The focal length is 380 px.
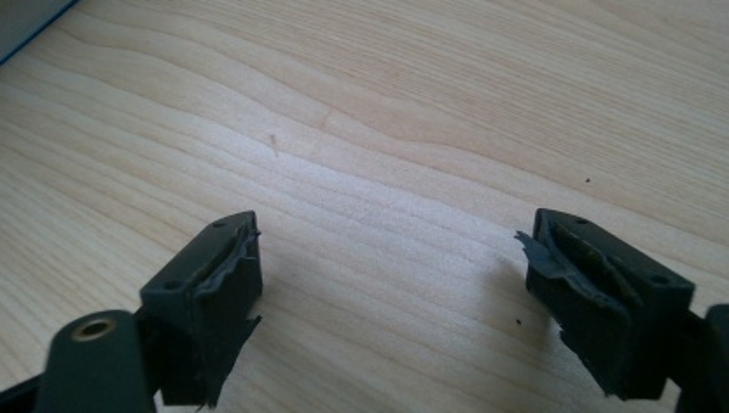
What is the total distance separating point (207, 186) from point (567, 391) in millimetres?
114

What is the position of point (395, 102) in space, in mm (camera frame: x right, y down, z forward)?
(11, -38, 137)

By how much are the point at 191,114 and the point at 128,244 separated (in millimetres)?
50

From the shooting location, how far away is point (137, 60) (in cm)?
14.7

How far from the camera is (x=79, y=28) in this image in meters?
0.157

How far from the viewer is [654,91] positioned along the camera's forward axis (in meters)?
0.141

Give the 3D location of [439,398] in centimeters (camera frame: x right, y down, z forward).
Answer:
(1.8, 4.5, 9.0)

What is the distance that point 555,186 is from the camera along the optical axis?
120 millimetres

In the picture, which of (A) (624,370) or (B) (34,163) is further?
(B) (34,163)

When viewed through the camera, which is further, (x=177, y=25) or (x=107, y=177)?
(x=177, y=25)

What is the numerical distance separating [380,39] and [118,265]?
12.3 centimetres

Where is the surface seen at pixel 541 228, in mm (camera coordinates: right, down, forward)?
(41, 5, 87)

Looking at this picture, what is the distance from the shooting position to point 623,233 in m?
0.112

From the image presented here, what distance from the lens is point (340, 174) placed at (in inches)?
4.79

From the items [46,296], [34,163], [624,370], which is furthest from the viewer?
[34,163]

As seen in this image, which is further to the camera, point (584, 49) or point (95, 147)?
point (584, 49)

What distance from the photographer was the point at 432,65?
0.483 feet

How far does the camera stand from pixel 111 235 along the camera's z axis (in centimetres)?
11.0

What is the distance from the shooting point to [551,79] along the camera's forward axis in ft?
0.472

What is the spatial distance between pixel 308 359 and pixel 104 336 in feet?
0.163

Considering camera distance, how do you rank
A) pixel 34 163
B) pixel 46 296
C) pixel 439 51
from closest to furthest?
pixel 46 296
pixel 34 163
pixel 439 51

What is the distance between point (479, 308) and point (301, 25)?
131 mm

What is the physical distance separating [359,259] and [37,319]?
3.37 inches
